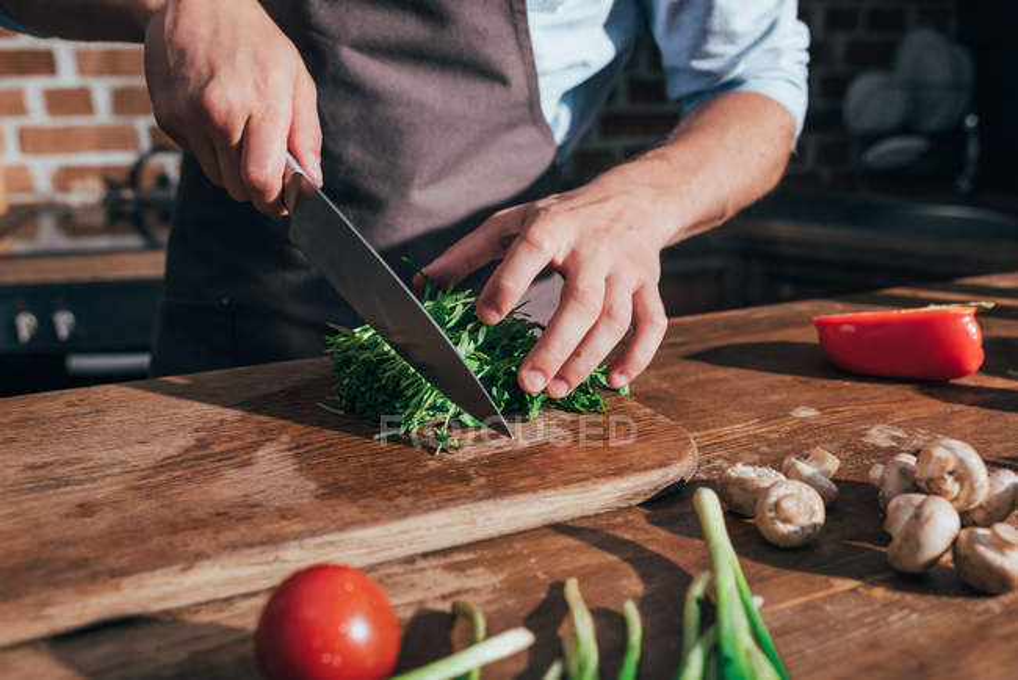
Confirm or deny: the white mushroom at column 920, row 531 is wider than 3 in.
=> no
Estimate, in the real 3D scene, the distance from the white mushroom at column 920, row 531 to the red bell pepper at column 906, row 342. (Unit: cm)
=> 25.8 cm
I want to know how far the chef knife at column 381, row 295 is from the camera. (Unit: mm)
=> 767 mm
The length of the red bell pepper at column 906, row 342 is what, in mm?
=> 105 mm
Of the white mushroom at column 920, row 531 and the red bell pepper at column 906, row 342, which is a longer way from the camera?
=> the red bell pepper
